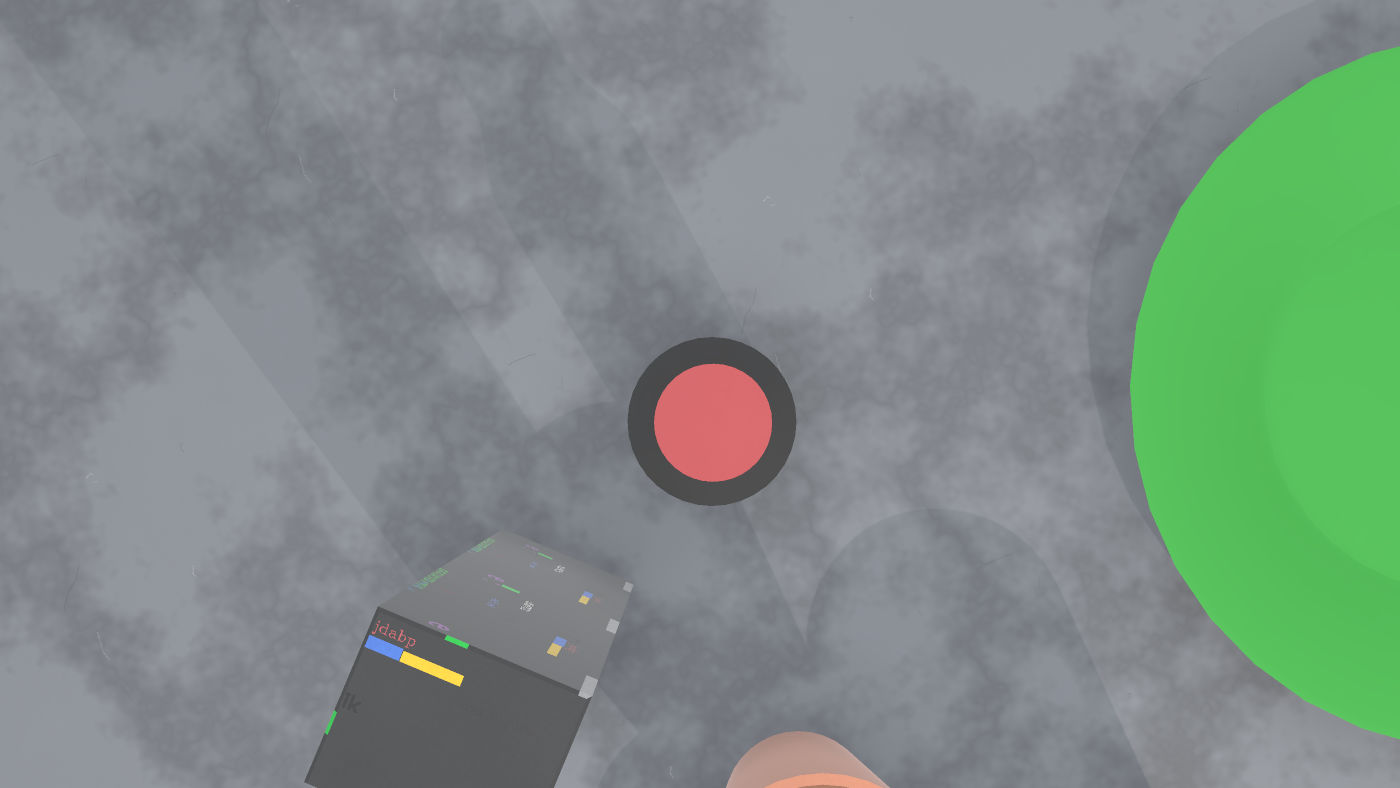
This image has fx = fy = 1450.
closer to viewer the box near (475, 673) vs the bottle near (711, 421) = The box
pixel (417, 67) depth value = 47.5 cm
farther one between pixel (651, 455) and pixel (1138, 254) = Pixel (1138, 254)
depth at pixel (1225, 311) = 46.3 cm
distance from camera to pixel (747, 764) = 44.0 cm
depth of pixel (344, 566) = 47.3 cm
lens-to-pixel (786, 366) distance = 47.4 cm
